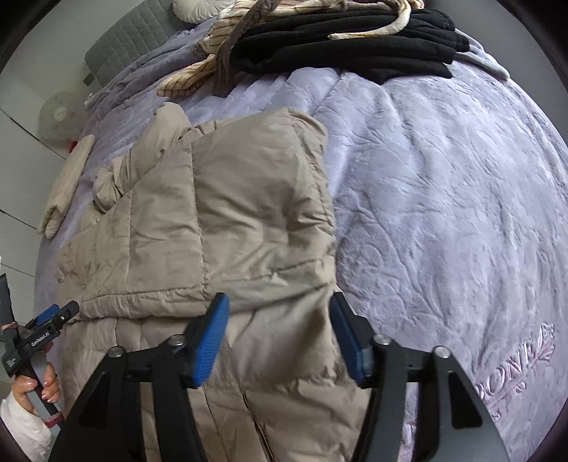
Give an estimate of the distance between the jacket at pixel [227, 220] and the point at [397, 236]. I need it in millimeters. The jacket at pixel [227, 220] and the point at [397, 236] sit about 138 millimeters from each other.
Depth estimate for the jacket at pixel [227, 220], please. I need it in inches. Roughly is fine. From where the picture was taken, the jacket at pixel [227, 220] is about 7 inches away.
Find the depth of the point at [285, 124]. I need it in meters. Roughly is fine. Measured from the camera, the point at [285, 124] is 0.18 meters away.
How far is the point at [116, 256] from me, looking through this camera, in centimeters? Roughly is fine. The estimated depth of the point at [116, 256] from the camera is 20 centimeters.
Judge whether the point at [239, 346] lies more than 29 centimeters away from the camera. No.
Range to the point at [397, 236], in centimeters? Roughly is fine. The distance between the lens and the point at [397, 236] is 16 centimeters.
